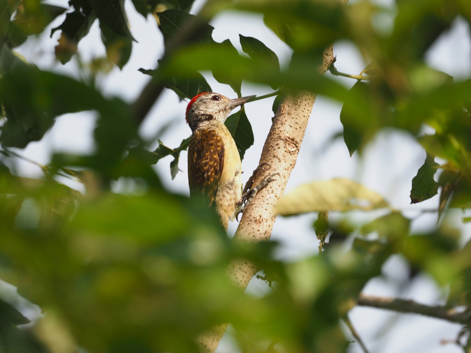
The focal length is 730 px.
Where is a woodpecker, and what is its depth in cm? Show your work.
Location: (214, 153)
Edges: (207, 91), (225, 229)
Size in pixels = sqrt((225 - 207)^2 + (229 - 91)^2) = 139 px
True size: about 12.5 cm
Depth = focal length * true size / size in pixels = 730 * 12.5 / 139 = 65.6 cm
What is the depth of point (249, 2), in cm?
21.9
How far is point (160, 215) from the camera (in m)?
0.212
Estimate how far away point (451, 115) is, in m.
0.240
